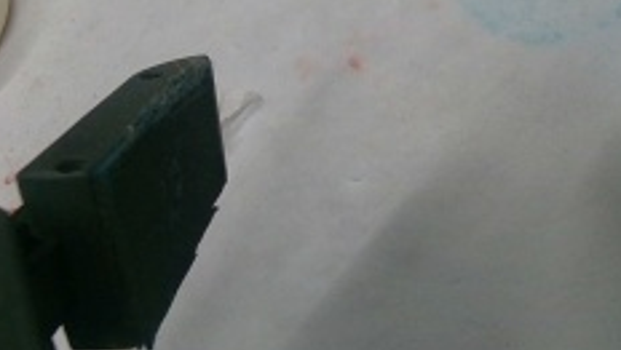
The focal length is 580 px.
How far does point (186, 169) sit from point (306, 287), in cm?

4.1 cm.

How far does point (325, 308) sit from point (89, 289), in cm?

5.2 cm.

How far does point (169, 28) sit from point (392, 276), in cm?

10.2 cm.

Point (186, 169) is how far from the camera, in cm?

9.7 cm.

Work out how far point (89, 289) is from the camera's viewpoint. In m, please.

0.080 m.

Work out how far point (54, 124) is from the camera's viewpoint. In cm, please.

17.9 cm.

